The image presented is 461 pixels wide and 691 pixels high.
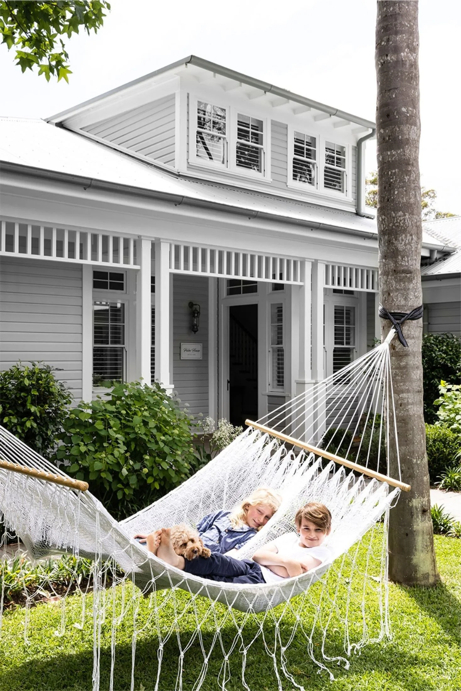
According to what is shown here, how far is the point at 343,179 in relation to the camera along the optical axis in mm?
9719

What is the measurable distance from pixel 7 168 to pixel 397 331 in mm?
3079

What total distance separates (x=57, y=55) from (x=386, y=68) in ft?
6.94

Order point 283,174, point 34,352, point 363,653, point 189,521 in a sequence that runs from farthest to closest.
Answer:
point 283,174
point 34,352
point 189,521
point 363,653

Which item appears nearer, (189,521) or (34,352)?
(189,521)

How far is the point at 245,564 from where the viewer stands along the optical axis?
9.55 ft

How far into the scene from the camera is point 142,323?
6043mm

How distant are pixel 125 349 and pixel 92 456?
321 cm

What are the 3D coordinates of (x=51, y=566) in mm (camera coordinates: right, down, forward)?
(-1084, 1339, 3887)

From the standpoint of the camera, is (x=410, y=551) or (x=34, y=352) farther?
(x=34, y=352)

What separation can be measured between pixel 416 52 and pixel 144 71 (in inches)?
191

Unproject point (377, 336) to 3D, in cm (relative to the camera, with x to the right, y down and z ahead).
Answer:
(225, -13, 979)

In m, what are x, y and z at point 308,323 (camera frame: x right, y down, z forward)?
(0.94, -0.26, 7.74)

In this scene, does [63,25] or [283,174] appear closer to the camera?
[63,25]

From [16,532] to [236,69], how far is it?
21.2 ft

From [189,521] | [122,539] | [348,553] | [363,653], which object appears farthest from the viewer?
[348,553]

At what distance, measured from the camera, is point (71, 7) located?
13.1 feet

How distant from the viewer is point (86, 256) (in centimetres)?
584

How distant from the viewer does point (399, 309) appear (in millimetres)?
3877

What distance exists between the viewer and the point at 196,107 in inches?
307

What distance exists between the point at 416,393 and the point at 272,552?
4.54 ft

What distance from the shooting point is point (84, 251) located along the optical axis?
5.86m

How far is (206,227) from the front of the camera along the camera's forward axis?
6492 mm
